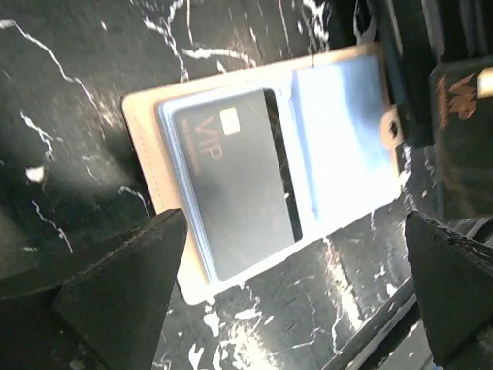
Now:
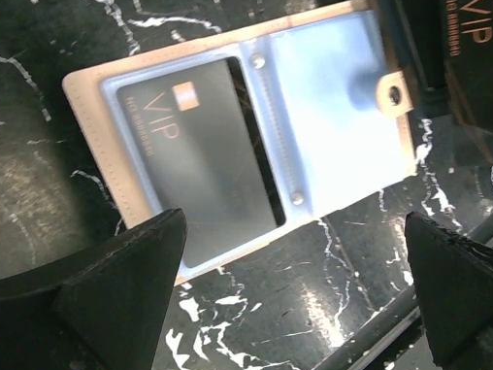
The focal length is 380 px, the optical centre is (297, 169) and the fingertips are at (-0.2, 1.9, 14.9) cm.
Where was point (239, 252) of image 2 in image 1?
[261, 266]
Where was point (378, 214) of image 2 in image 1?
[370, 232]
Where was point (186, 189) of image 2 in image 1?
[224, 206]
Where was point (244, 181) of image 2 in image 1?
[271, 199]
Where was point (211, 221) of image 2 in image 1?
[242, 237]
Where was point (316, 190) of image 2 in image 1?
[326, 208]
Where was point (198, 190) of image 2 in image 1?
[233, 207]
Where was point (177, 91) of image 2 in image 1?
[222, 116]
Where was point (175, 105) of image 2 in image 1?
[221, 128]
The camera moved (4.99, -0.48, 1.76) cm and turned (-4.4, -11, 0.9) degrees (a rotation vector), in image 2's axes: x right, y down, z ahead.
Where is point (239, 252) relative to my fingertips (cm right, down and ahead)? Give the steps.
Match in image 1: (261, 266)
Lens distortion: small
Corrected for the turn = (261, 266) rotated by (4.4, 11, -0.9) degrees = (335, 235)
Shift in x = 335 - 239 = 96 px
Pixels from centre = 335 - 297 = 38 px
Depth = (focal length · move right - pixels from centre · move ahead) / shift = (380 · 4.99 - 38 · 1.76) / 96 = (1896.2 - 66.88) / 96 = 1829.32 / 96 = 19.1 cm
Right of the camera = (x - centre x) · depth / focal length = (239 - 297) · 19.1 / 380 = -2.9 cm
Down from the camera = (y - centre y) · depth / focal length = (252 - 169) · 19.1 / 380 = 4.2 cm
From the fingertips = (right, down, depth) - fingertips = (-2.9, 4.2, 19.1) - (-0.2, 1.9, 14.9) = (-2.7, 2.3, 4.2) cm
Between the fingers? no
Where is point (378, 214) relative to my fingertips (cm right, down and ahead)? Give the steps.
Match in image 1: (370, 232)
Lens distortion: small
Corrected for the turn = (370, 232) rotated by (4.4, 11, -0.9) degrees = (449, 203)
Shift in x = 449 - 378 = 71 px
Pixels from centre = 449 - 297 = 152 px
Depth = (focal length · move right - pixels from centre · move ahead) / shift = (380 · 4.99 - 152 · 1.76) / 71 = (1896.2 - 267.52) / 71 = 1628.68 / 71 = 22.9 cm
Right of the camera = (x - centre x) · depth / focal length = (378 - 297) · 22.9 / 380 = 4.9 cm
Down from the camera = (y - centre y) · depth / focal length = (214 - 169) · 22.9 / 380 = 2.7 cm
From the fingertips = (right, down, depth) - fingertips = (4.9, 2.7, 22.9) - (-0.2, 1.9, 14.9) = (5.1, 0.8, 8.0) cm
Between the fingers? no
